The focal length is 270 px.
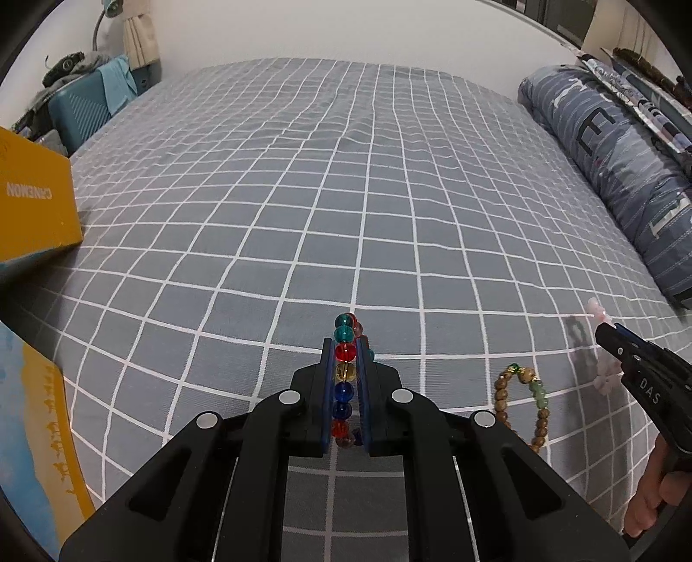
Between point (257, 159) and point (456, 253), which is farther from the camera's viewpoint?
point (257, 159)

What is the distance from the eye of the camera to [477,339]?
0.173 meters

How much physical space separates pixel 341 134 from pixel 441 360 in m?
0.370

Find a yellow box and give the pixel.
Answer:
(35, 208)

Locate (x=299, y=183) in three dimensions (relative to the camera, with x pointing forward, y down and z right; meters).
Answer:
(0.281, -0.112, -0.051)

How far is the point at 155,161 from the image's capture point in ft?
1.059

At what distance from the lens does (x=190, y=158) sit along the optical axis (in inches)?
12.74

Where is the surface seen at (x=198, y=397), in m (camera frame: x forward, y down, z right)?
(0.132, 0.068, -0.088)

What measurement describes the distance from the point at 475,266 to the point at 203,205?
28.0 cm

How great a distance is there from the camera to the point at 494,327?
0.589 ft

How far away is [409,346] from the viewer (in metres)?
0.167

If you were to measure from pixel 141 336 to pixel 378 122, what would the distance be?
1.615 ft

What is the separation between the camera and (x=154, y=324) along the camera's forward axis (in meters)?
0.156

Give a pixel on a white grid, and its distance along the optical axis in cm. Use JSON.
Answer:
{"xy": [346, 195], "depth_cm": 27.3}

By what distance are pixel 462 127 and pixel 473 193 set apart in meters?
0.303

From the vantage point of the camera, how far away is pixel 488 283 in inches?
8.21

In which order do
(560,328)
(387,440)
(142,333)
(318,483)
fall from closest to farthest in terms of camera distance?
(387,440) < (318,483) < (142,333) < (560,328)

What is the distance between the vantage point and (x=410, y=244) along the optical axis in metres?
0.231

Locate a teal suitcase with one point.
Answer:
[82,117]

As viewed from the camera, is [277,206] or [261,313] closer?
[261,313]
